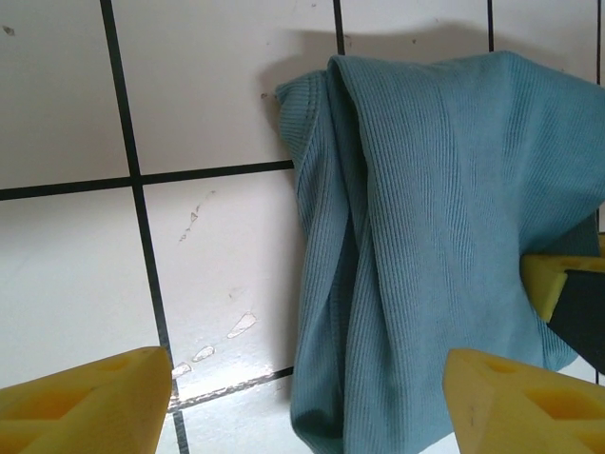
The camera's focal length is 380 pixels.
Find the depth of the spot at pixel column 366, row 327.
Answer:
150 mm
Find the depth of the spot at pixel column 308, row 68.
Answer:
175 mm
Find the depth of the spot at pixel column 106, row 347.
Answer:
152 mm
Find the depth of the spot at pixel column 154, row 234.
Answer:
156 mm
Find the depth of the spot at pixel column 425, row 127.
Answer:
151 mm
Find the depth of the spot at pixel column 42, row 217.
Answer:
140 mm
